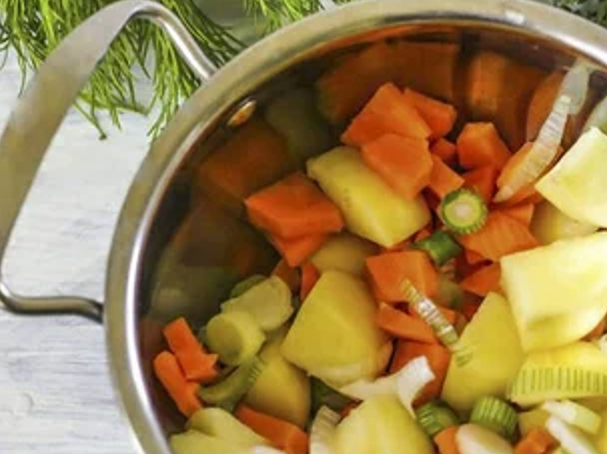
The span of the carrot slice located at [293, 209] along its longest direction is 27 millimeters.
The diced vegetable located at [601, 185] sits 537 millimeters from the camera.
